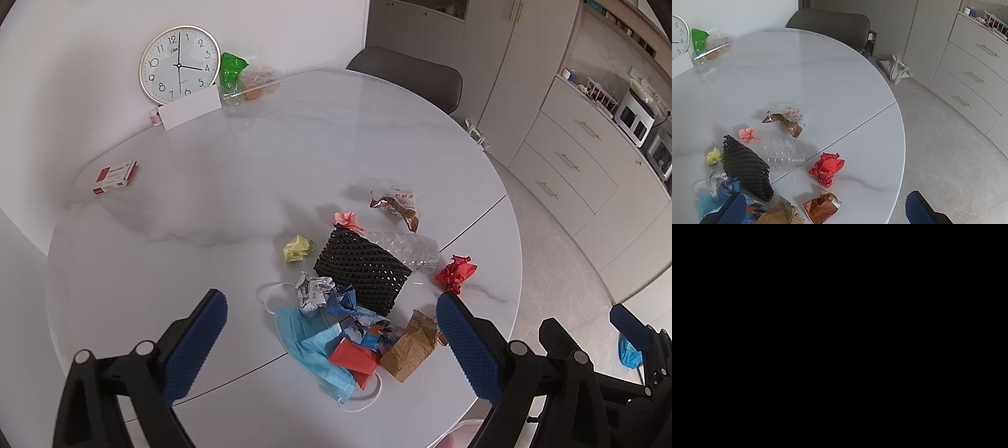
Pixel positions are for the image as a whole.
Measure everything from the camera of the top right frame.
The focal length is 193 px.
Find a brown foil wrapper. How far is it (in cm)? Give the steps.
Position in the image: (821, 208)
Edge pixels: (808, 217), (835, 196)
Size in the image = √((835 - 808)² + (217 - 196)²) = 34 px
True size ≈ 6.5 cm
Depth = focal length · true size / size in the image = 193 · 6.5 / 34 = 36.9 cm
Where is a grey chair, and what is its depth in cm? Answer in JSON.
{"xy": [829, 23], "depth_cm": 88.3}
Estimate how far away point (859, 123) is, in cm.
49.4
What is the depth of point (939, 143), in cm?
140.0
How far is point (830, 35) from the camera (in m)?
0.892
